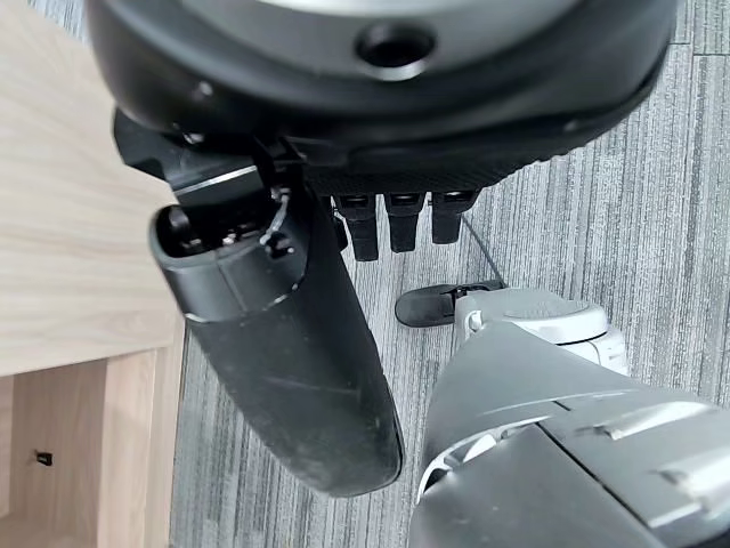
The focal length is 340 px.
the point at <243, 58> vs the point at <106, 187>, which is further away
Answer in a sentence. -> Comparing the point at <243, 58> with the point at <106, 187>, the object at greater depth is the point at <106, 187>.
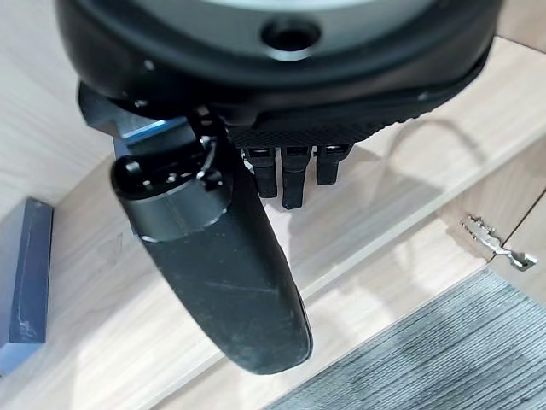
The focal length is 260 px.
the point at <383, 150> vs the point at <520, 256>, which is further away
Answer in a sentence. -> Comparing the point at <383, 150> with the point at <520, 256>, the object at greater depth is the point at <520, 256>.
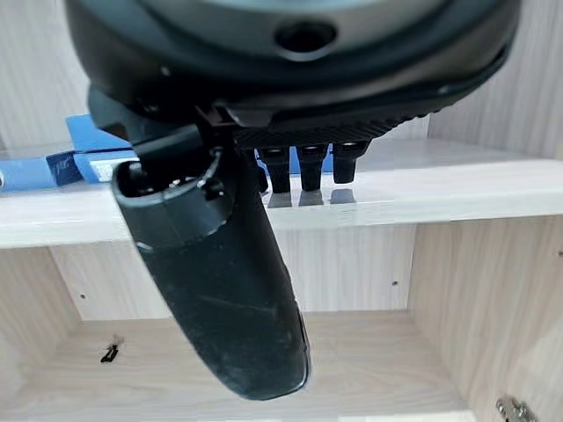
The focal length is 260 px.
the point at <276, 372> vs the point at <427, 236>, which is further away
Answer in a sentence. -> Comparing the point at <276, 372> with the point at <427, 236>, the object at greater depth is the point at <427, 236>.
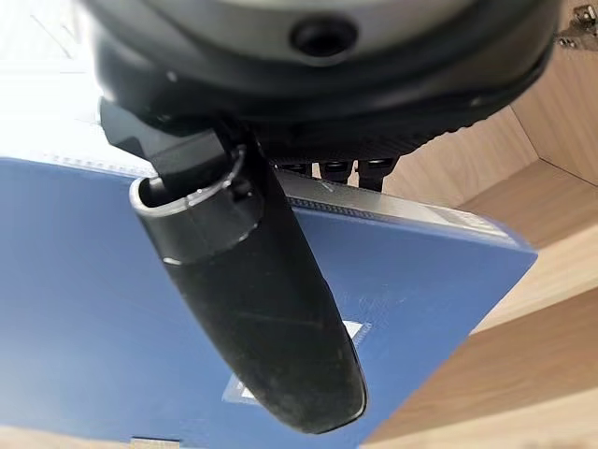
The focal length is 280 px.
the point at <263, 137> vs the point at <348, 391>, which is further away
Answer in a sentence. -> Comparing the point at <263, 137> with the point at <348, 391>, the object at greater depth is the point at <348, 391>.
